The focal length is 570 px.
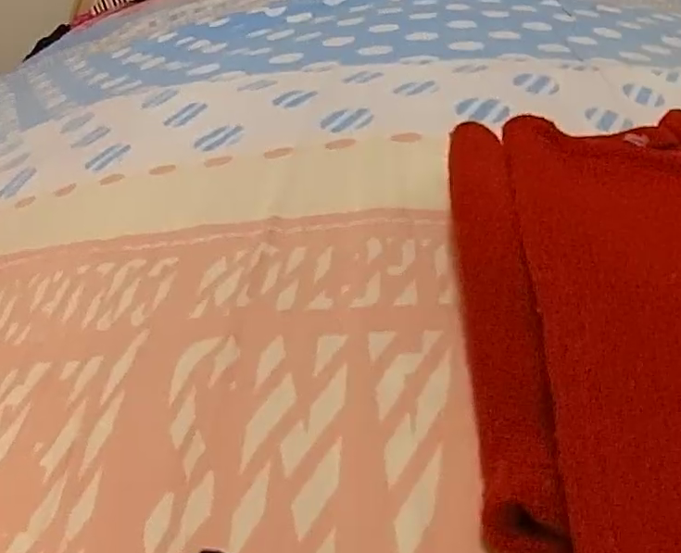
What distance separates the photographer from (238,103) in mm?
358

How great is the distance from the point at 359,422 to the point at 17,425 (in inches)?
4.78

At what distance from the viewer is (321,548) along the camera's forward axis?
11.6cm

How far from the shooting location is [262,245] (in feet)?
0.728

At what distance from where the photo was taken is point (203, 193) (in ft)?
0.872

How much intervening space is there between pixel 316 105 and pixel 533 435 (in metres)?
0.265

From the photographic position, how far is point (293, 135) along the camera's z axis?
30.2 cm

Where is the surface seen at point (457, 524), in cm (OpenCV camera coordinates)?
(2.5, 5.5, 11.4)

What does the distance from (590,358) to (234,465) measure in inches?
3.72

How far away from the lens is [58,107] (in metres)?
0.497

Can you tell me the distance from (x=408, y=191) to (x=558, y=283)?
10.8 centimetres

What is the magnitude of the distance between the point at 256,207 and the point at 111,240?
6.9 cm

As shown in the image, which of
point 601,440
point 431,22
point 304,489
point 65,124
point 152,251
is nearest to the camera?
point 601,440

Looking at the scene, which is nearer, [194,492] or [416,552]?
[416,552]

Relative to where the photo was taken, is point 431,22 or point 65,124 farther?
point 431,22

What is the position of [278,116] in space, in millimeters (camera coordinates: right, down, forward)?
(-39, -96, 328)

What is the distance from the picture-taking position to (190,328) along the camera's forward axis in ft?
0.617

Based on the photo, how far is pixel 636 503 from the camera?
0.096 meters

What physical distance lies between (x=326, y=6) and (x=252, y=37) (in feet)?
0.487

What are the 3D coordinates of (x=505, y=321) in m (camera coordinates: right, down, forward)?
(0.043, 0.012, 0.145)

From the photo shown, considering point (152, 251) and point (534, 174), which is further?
point (152, 251)

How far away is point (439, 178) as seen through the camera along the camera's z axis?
0.247 metres

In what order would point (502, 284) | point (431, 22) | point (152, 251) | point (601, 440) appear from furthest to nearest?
point (431, 22), point (152, 251), point (502, 284), point (601, 440)
